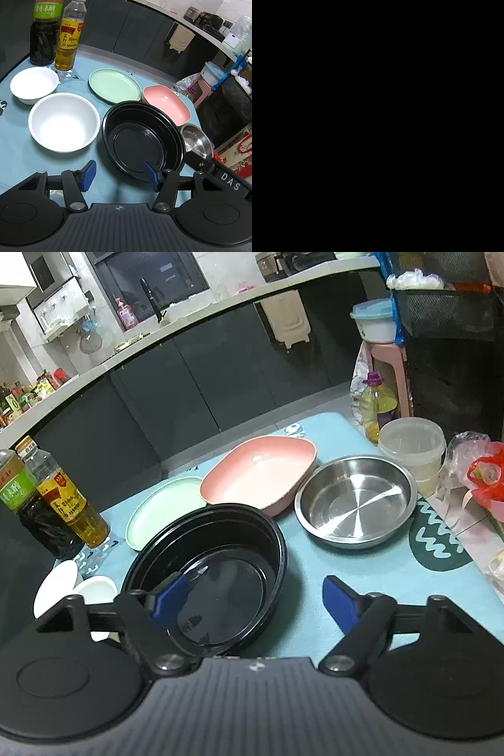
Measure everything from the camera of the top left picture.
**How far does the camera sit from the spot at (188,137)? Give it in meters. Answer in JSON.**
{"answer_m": 0.362}

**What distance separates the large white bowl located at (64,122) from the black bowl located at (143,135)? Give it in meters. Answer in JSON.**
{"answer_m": 0.159}

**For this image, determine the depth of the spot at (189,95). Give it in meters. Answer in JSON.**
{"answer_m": 1.064}

